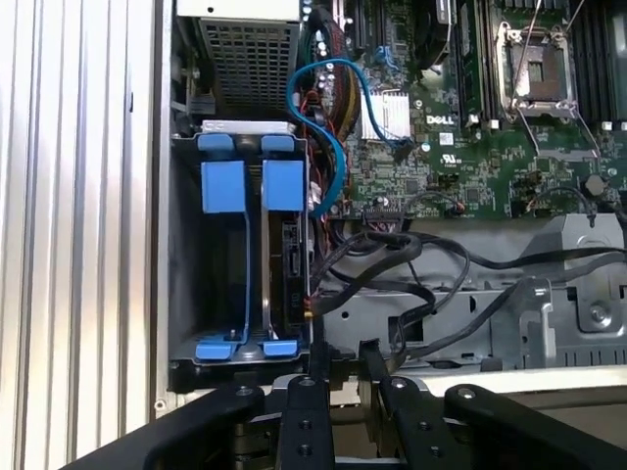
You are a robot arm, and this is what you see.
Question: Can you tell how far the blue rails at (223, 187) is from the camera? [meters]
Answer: 0.196 meters.

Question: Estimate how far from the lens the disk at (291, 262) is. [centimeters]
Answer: It's about 20.0 centimeters away.

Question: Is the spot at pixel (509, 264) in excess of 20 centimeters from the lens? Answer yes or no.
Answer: yes

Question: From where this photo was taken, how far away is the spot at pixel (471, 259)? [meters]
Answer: Estimated at 0.353 meters.

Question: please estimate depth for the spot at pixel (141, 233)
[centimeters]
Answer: 33.9 centimeters from the camera.

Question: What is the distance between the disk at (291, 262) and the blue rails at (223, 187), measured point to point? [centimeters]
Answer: Estimated: 5.1 centimeters.

